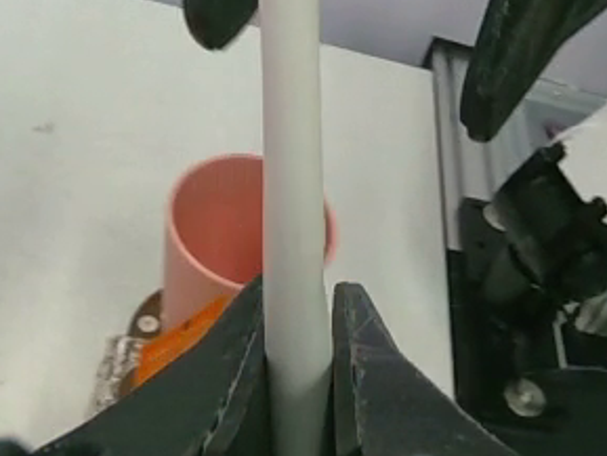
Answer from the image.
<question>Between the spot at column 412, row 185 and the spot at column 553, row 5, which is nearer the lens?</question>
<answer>the spot at column 553, row 5</answer>
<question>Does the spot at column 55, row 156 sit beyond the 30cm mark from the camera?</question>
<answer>yes</answer>
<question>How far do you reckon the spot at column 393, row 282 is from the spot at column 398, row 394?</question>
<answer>53.2cm</answer>
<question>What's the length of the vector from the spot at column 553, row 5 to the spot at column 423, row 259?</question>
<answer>51.9cm</answer>
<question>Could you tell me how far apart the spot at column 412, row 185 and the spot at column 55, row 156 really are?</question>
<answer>28.4cm</answer>
